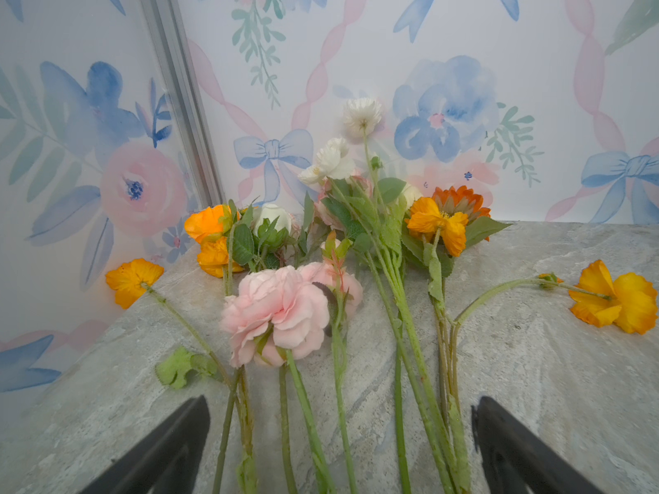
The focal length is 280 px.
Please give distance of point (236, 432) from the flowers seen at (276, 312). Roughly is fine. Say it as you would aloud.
Nine centimetres.
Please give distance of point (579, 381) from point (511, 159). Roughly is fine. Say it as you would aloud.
Thirty-three centimetres.
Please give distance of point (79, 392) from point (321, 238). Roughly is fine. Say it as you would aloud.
Twenty-eight centimetres.
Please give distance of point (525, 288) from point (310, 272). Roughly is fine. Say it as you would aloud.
Twenty-five centimetres.
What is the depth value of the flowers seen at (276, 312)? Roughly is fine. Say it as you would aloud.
Nineteen centimetres.
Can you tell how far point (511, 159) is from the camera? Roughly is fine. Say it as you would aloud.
Forty-three centimetres.
